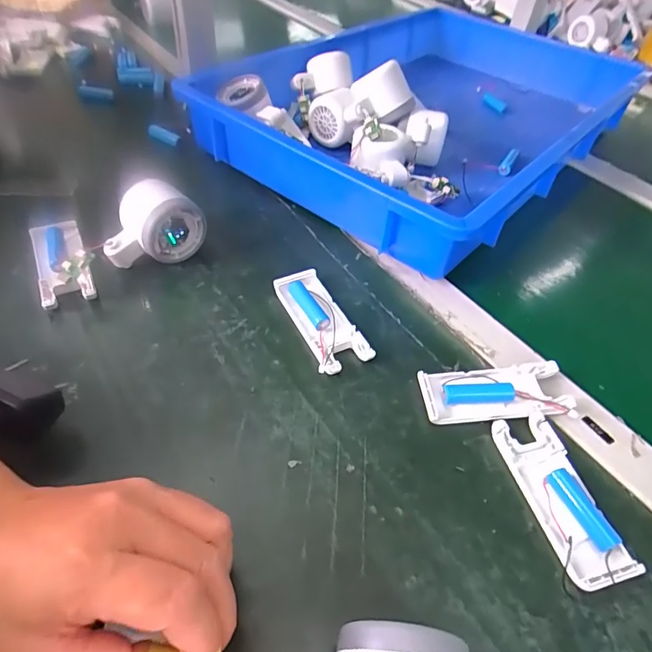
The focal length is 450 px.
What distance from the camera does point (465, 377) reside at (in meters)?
0.337

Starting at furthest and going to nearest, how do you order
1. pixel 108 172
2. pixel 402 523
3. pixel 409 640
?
1. pixel 108 172
2. pixel 402 523
3. pixel 409 640

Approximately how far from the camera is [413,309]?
1.270ft

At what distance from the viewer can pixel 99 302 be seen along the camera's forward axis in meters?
0.373

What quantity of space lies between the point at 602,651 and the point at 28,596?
0.275 metres

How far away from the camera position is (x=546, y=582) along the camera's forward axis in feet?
0.849

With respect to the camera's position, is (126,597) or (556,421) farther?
(556,421)

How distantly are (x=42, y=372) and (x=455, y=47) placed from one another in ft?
2.494

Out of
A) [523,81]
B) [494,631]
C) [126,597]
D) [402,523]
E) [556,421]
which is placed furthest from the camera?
[523,81]

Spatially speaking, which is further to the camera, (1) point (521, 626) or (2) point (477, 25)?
(2) point (477, 25)

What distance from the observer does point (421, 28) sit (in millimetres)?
731

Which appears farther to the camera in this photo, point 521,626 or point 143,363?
point 143,363

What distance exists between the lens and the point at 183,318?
37.2cm

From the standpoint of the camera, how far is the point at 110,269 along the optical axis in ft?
1.307

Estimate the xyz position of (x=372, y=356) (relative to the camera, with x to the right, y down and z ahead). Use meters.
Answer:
(0.035, 0.023, 0.343)

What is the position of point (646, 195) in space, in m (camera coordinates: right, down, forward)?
(0.377, -0.154, 0.534)

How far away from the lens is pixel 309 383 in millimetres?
334

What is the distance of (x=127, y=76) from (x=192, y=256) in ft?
1.309

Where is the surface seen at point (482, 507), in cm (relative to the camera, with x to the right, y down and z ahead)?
(9.9, 11.4, 28.5)

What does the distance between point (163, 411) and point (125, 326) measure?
8.7 cm

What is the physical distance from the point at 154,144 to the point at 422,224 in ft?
1.218

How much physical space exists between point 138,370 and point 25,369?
7.4cm

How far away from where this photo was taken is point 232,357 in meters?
0.348
